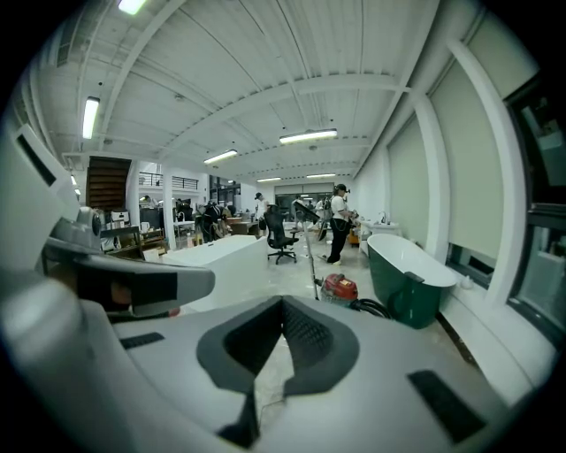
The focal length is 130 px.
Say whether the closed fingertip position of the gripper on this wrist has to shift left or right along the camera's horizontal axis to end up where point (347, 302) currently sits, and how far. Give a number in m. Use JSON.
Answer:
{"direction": "right", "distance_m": 0.510}

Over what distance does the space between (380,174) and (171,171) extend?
589.4 centimetres

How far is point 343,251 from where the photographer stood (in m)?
3.162

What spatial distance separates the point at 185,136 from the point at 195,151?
1.047 metres

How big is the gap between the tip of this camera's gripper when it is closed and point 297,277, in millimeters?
2026

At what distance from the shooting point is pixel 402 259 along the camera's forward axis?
1.321 metres

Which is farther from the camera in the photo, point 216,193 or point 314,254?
point 216,193

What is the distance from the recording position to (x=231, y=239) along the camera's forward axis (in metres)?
2.274

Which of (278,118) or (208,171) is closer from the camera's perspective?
(278,118)

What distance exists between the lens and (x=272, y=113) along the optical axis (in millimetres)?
2054

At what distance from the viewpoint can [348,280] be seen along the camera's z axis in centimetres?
105.7

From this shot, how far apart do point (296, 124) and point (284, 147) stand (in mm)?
1061

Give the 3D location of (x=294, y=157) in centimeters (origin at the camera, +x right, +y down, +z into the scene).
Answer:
(33.2, -243.6, 426.6)

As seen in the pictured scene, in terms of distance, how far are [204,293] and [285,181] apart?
5.579 metres

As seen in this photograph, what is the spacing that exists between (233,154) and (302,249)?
3.102m

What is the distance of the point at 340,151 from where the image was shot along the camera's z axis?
374.5 cm

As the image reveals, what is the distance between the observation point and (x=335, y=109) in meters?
1.866

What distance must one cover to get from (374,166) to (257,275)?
3.947m

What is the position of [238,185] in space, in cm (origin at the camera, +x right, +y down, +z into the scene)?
(-188.5, -174.6, 517.5)

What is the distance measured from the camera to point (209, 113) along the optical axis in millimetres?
1825

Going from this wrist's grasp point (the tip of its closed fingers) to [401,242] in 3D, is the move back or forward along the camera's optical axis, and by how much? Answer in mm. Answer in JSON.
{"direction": "forward", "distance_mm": 1371}

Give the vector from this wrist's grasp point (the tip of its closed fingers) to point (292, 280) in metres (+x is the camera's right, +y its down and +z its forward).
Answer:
(0.123, 0.726, 1.780)

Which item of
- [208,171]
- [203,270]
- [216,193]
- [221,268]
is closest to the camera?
[203,270]

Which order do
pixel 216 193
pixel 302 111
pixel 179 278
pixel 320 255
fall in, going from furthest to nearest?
pixel 216 193
pixel 320 255
pixel 302 111
pixel 179 278

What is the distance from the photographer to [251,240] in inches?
84.52

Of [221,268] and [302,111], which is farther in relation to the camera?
[302,111]

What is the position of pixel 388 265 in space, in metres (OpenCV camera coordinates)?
(1.023, 0.372, 1.091)
